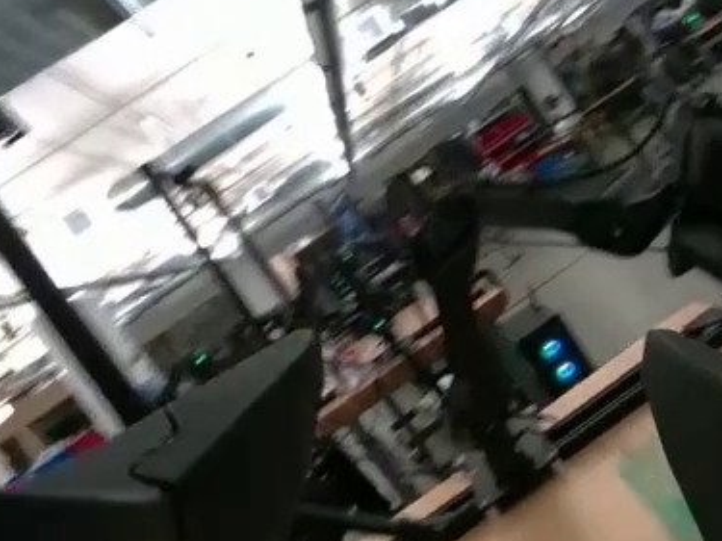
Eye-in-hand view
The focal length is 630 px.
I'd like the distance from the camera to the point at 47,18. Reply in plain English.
That's 2.67 meters.
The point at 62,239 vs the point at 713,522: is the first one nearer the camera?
no
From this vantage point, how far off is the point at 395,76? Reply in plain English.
It's about 5.01 meters away.
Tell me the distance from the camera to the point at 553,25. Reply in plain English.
That's 4.92 meters.
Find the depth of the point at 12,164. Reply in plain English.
Looks like 4.10 meters.
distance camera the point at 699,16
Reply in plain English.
Close to 4.68 meters.
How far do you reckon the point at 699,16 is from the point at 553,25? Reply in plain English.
1.17 meters
